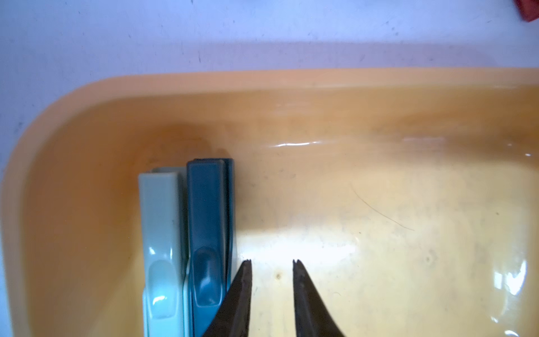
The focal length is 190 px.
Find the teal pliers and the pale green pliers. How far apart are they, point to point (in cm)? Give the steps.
Teal pliers: pixel (207, 219), depth ≈ 10.9 cm
Pale green pliers: pixel (159, 227), depth ≈ 10.3 cm
Gap across the image ≈ 2.5 cm
Depth gap = 10.9 − 10.3 = 0.6 cm
Straight-line distance = √(gap across the image² + depth gap²) = √(2.5² + 0.6²) = 2.6 cm
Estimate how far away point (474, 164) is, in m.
0.156
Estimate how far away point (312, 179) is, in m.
0.144
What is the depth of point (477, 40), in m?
0.153
